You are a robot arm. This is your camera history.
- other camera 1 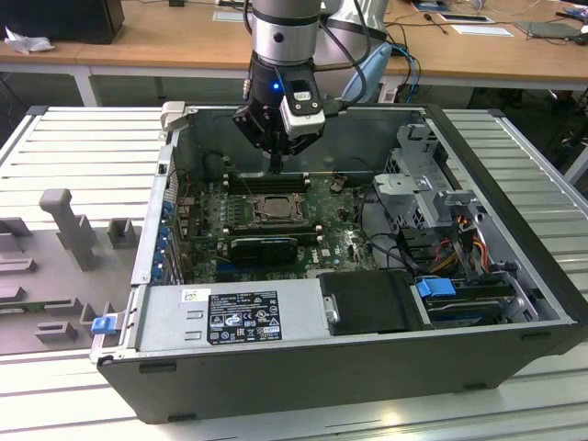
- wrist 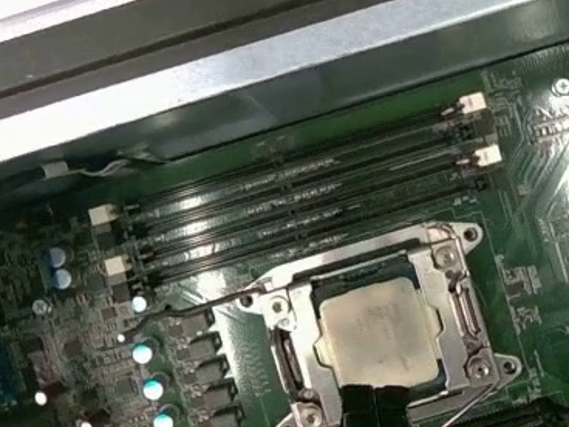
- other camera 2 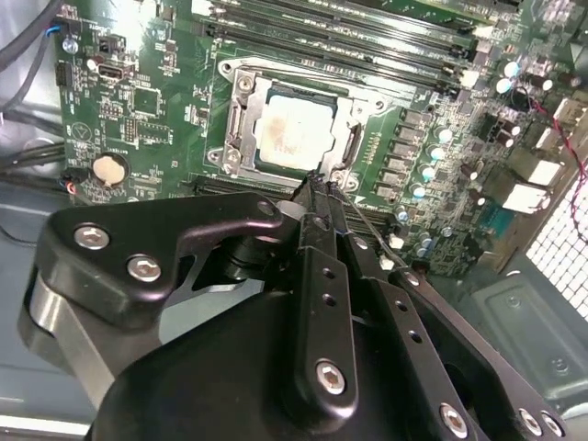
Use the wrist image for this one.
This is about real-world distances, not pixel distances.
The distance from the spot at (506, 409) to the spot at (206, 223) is 14.2 cm.
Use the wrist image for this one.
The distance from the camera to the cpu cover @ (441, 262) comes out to 23.7 cm.
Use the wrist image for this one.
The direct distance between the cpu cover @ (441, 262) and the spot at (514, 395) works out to 6.3 cm.
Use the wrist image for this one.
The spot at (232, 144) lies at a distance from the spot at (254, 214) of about 2.9 cm.
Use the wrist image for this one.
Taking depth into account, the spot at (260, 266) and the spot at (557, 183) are 12.4 cm apart.
